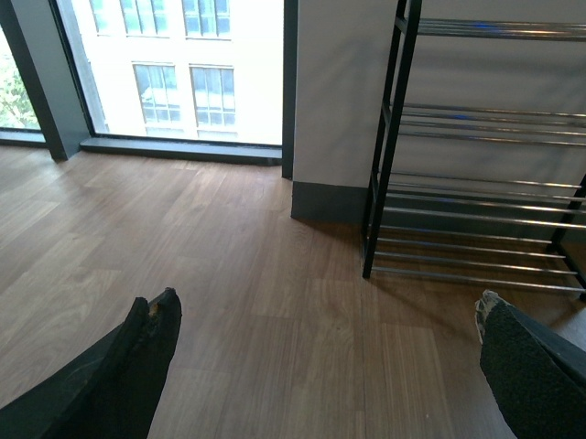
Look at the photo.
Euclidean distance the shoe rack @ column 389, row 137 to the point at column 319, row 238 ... 39.5 cm
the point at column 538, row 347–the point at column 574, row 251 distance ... 101.3 cm
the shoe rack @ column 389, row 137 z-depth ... 69.0 cm
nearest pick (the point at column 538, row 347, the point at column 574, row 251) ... The point at column 538, row 347
